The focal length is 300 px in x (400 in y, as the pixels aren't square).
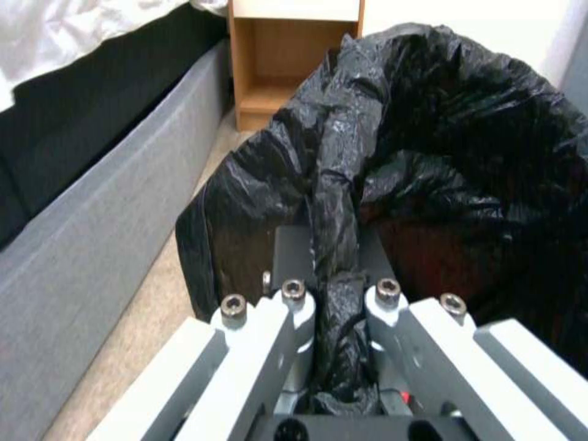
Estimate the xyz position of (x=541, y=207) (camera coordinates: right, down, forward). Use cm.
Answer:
(15.6, -0.5, 18.8)

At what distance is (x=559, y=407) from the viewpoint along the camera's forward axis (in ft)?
0.203

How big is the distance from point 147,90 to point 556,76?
1.440 m

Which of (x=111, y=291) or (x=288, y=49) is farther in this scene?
(x=288, y=49)

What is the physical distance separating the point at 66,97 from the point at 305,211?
0.456 meters

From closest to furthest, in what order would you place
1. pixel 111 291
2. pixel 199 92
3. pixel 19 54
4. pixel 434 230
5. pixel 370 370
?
pixel 370 370 < pixel 434 230 < pixel 19 54 < pixel 111 291 < pixel 199 92

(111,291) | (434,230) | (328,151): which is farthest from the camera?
(111,291)

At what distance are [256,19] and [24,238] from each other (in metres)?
1.003

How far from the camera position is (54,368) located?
0.390 m

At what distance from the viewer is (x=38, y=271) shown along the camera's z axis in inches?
14.32

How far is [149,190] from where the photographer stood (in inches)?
22.68

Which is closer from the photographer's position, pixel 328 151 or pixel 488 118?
pixel 328 151

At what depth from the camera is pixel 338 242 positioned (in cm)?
10.5

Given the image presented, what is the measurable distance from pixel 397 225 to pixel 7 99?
1.213 feet

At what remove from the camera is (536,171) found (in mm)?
183

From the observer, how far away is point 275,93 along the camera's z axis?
109.6 centimetres

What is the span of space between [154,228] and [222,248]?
1.639 feet

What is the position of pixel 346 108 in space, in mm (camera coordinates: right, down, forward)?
(21, -35, 124)

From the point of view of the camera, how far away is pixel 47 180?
1.312 ft

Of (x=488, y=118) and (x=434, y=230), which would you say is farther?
(x=434, y=230)

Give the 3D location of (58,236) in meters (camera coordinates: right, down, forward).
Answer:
(-0.311, 0.017, 0.389)

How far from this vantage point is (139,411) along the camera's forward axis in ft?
0.206
